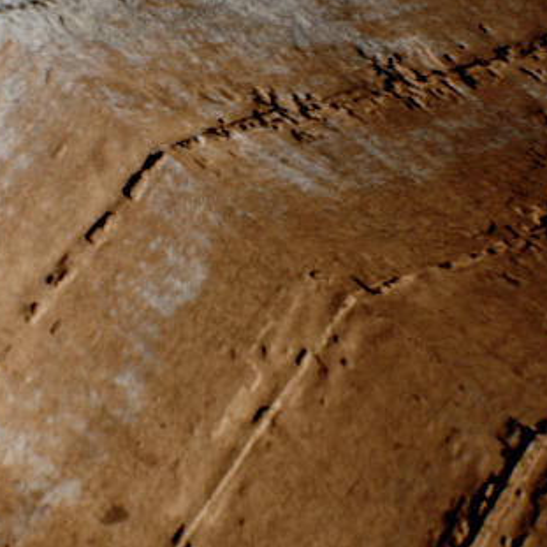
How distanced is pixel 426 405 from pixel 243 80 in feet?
1.73

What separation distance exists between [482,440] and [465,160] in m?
0.39

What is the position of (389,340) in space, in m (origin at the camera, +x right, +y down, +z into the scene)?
(0.16, 0.09, 0.84)

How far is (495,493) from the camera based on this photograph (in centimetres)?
86

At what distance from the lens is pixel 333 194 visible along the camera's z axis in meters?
0.83

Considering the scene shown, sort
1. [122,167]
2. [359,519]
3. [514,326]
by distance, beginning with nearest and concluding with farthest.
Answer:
[122,167]
[359,519]
[514,326]

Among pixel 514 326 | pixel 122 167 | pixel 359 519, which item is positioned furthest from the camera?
pixel 514 326

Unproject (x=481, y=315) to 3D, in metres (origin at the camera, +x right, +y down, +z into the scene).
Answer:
(0.29, 0.05, 0.87)

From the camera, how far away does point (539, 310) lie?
88 cm

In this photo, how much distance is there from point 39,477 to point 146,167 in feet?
1.41

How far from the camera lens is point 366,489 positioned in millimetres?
826

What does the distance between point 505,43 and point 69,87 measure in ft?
2.23

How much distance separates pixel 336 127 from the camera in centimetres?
83

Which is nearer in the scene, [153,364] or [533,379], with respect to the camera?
[153,364]

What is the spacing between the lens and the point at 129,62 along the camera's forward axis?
0.77 m

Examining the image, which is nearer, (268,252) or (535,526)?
(268,252)

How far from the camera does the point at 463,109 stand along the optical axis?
875 millimetres

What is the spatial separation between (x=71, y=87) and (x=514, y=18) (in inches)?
27.7

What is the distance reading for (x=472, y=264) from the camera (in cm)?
87

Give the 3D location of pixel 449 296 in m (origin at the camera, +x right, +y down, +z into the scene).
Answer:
(0.24, 0.02, 0.86)

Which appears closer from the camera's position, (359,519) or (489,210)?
(359,519)

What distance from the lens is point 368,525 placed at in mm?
824

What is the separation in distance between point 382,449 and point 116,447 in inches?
14.0
